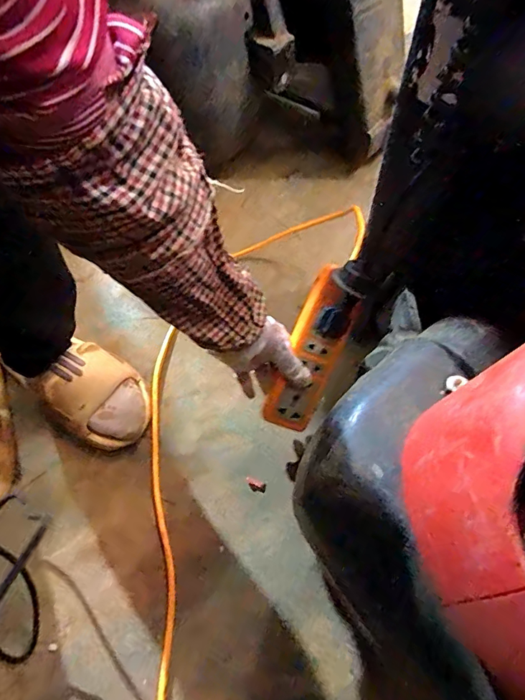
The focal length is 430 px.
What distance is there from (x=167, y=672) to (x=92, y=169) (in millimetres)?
456

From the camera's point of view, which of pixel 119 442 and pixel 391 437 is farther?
pixel 119 442

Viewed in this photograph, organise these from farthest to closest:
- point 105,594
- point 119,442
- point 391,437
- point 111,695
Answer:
point 119,442 > point 105,594 > point 111,695 > point 391,437

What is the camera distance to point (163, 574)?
0.47 m

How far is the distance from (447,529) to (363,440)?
3.56 inches

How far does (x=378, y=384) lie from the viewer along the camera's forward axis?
0.29 meters

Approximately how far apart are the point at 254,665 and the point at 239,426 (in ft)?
0.82

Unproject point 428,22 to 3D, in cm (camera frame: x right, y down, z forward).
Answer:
(11.2, -22.2, 29.1)

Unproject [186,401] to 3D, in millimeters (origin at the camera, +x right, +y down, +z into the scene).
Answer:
(-101, 68, 570)

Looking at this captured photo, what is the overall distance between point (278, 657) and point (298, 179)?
74.6 centimetres

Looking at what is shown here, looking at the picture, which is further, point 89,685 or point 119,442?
point 119,442

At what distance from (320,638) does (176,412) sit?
0.983 ft

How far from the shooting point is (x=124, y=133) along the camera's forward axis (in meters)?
0.22

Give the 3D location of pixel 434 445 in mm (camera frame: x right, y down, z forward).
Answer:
(79, 44, 197)

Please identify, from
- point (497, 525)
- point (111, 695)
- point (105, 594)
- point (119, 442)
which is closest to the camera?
point (497, 525)

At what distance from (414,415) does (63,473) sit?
431 millimetres

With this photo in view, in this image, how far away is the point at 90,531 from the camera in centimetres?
48.7

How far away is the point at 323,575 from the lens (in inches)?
17.96

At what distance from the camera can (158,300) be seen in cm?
34.2

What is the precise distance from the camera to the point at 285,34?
627mm

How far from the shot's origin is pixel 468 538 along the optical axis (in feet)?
0.56

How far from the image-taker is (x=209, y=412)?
56.4 centimetres

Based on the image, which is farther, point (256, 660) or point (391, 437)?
point (256, 660)
